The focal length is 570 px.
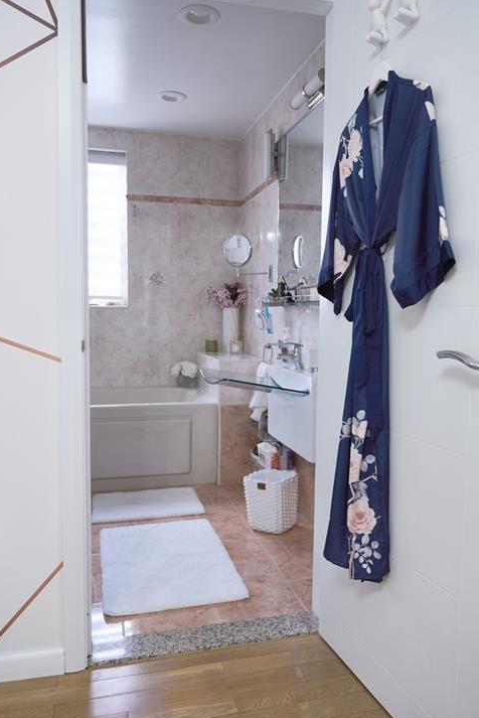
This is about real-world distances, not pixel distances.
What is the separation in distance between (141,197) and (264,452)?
229 centimetres

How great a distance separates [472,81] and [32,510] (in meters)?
1.70

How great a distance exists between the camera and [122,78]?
346cm

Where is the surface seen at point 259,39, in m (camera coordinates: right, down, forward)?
(0.10, -1.62, 2.90)

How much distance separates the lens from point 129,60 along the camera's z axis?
10.5 ft

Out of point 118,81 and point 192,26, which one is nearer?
point 192,26

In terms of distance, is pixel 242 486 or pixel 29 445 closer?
pixel 29 445

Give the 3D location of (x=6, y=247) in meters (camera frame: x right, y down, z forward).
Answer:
(-0.70, -0.34, 1.74)

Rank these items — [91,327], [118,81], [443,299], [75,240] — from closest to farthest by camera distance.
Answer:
[443,299] → [75,240] → [118,81] → [91,327]

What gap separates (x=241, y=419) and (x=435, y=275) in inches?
101

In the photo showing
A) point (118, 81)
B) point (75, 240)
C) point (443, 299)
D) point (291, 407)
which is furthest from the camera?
point (118, 81)

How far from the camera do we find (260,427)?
3549mm

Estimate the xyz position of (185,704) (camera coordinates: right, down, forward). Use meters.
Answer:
(-0.16, 1.01, 1.69)

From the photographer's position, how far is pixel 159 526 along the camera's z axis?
306cm

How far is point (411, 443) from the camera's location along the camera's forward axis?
5.03ft

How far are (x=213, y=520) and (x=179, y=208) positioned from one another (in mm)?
2497

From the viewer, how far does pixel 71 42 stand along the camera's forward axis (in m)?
1.73

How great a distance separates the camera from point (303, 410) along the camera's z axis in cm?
258

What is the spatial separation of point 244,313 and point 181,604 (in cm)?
264

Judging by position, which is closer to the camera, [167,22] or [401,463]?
[401,463]

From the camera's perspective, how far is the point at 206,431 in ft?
12.5

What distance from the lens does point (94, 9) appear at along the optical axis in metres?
2.68

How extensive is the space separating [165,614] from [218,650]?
0.30 meters
